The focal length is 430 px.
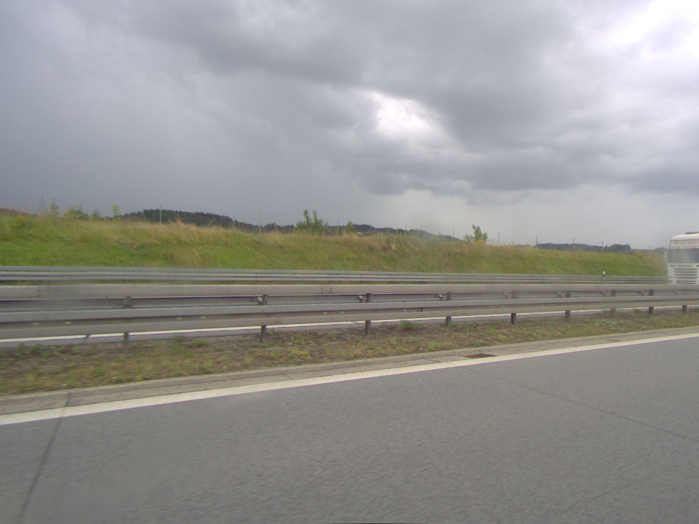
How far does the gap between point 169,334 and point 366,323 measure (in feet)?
11.2

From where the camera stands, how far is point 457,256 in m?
31.7

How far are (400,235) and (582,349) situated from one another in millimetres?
23939

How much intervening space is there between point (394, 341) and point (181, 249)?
1844 cm

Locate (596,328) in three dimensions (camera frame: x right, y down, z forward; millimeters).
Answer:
(5831, 1496, 9741)

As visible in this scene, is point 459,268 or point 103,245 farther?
point 459,268

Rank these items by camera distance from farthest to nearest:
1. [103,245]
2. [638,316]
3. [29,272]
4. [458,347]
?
1. [103,245]
2. [29,272]
3. [638,316]
4. [458,347]

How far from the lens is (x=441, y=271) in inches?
1128

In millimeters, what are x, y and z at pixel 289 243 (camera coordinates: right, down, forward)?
(-3633, -1122, 26918)

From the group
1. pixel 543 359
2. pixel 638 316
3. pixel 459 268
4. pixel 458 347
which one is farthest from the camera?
pixel 459 268

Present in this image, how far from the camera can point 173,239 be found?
78.7ft

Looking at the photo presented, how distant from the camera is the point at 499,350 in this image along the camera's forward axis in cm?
735

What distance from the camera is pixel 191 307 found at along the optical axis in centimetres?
650

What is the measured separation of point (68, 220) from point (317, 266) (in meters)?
12.7

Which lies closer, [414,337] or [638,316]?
[414,337]

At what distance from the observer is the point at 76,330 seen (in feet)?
19.4

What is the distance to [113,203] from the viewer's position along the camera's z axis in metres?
32.0

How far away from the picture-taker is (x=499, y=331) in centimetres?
891

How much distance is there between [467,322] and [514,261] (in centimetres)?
2606

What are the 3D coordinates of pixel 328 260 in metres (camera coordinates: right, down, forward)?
(-1.23, -0.10, 26.49)

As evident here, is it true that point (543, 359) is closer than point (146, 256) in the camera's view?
Yes

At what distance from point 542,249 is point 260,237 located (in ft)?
81.2

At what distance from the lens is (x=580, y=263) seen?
37073mm
